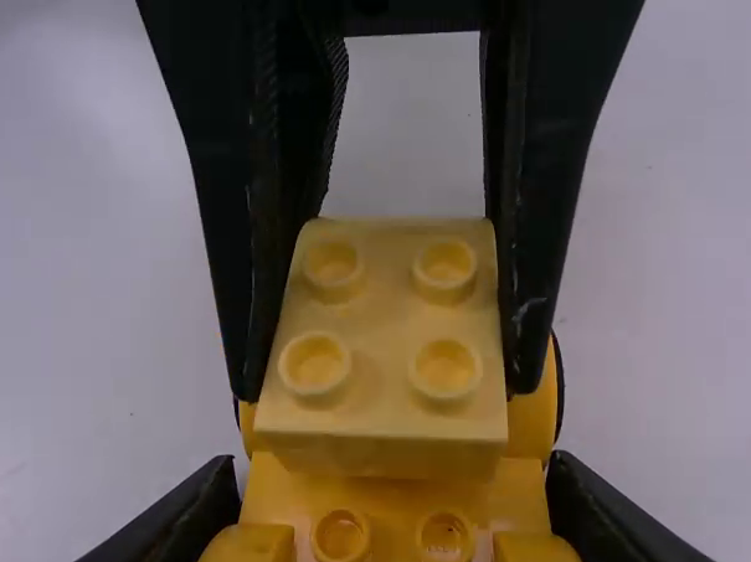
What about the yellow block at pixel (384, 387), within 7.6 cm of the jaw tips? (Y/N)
Y
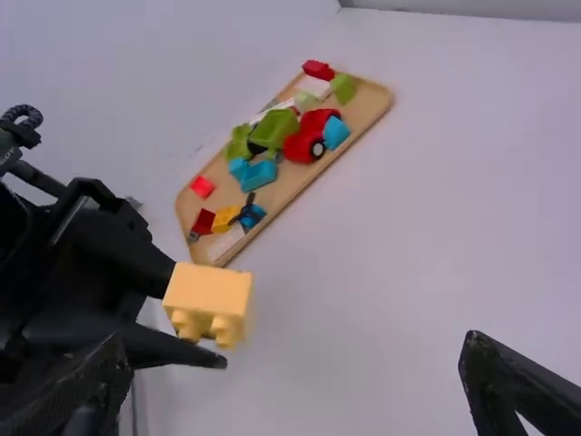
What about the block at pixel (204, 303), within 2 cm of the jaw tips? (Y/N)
N
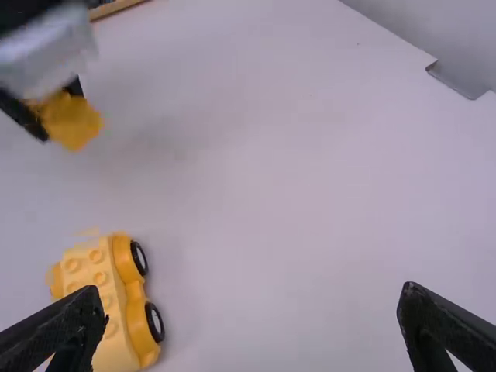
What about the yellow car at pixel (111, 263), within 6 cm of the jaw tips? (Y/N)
N
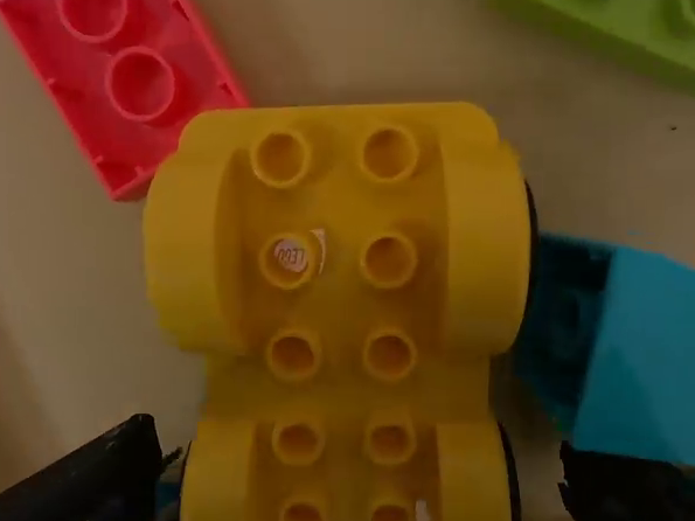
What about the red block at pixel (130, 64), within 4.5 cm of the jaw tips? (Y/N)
N
